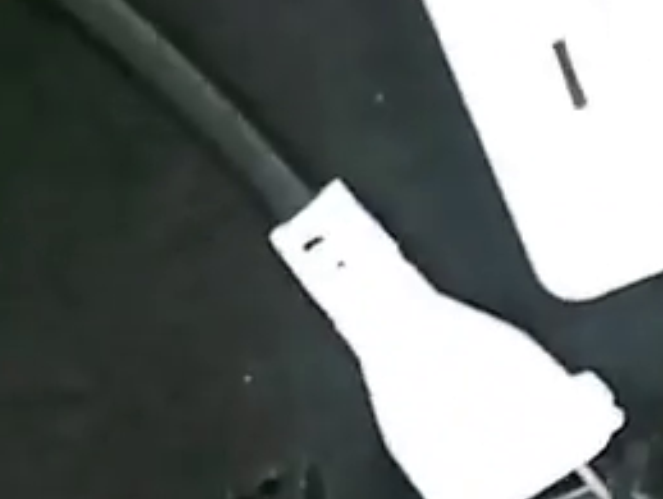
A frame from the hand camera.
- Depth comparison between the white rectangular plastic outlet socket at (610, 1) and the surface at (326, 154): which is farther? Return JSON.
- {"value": "surface at (326, 154)"}
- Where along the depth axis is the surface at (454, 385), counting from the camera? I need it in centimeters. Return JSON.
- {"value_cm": 12.7}
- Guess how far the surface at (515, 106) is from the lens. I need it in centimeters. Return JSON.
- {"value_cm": 10.5}
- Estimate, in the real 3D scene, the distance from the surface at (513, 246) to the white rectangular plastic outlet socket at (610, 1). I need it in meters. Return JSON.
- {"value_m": 0.035}
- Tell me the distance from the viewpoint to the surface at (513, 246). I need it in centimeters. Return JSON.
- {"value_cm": 13.0}
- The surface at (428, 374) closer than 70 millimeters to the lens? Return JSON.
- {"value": false}
